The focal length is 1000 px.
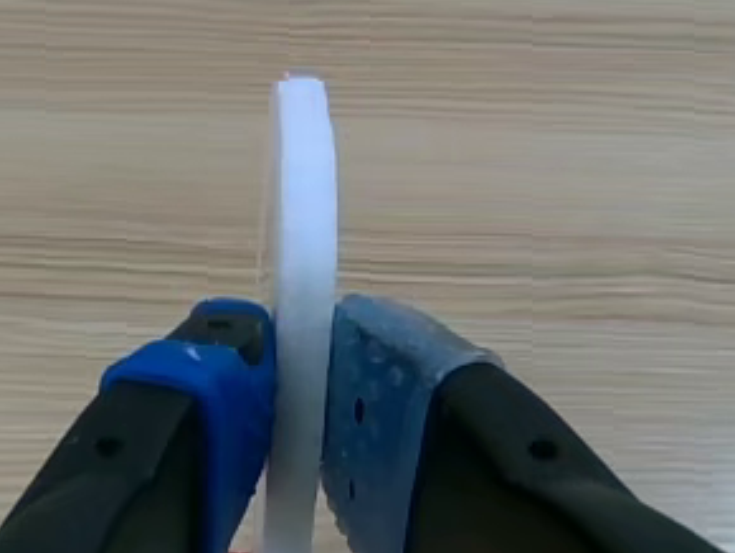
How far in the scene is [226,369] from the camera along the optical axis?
0.100 meters

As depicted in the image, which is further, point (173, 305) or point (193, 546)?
point (173, 305)

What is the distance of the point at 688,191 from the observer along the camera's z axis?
333 mm

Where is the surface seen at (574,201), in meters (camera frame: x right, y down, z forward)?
(0.063, -0.023, 0.322)

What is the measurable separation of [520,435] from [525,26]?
319 mm

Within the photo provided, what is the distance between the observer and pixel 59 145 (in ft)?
1.010

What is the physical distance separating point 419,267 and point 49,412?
0.113 m

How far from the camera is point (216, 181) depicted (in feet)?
1.005

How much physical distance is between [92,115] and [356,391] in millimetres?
239

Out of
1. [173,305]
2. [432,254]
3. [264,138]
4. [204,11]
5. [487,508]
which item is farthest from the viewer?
[204,11]

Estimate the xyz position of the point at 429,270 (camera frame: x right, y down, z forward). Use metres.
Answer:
(0.017, -0.002, 0.293)

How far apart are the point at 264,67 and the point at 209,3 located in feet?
0.142

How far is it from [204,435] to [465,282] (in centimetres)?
20.0

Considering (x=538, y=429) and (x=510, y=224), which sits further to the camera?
(x=510, y=224)

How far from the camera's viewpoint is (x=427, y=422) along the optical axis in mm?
96

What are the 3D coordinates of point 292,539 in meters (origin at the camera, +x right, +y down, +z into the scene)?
(-0.009, 0.031, 0.118)

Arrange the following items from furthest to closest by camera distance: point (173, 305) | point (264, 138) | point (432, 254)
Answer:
1. point (264, 138)
2. point (432, 254)
3. point (173, 305)

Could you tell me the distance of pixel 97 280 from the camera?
0.894 ft

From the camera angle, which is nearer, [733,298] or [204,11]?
[733,298]

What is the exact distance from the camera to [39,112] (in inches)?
12.49

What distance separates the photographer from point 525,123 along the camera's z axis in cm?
34.6

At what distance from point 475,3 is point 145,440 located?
335 mm

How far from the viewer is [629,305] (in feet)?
0.966
